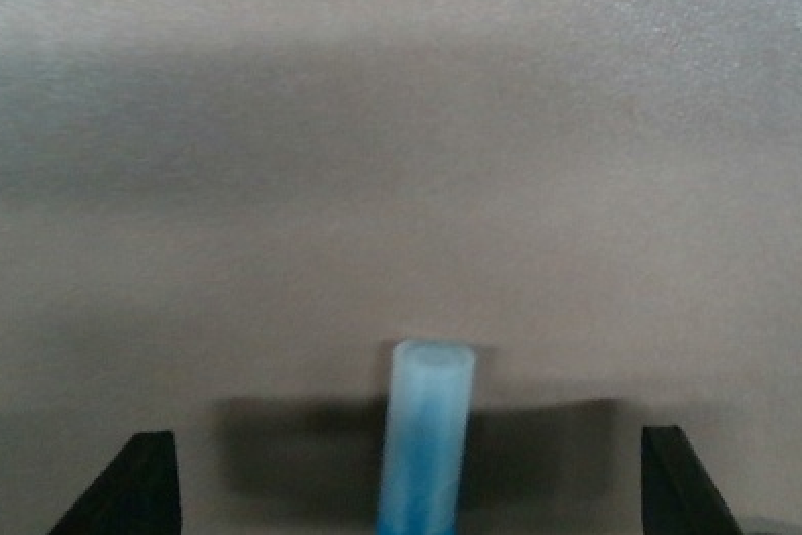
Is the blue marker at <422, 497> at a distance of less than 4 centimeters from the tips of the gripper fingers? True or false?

true

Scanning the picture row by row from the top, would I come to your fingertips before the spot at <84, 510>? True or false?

true

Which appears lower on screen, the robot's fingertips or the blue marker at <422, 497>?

the blue marker at <422, 497>

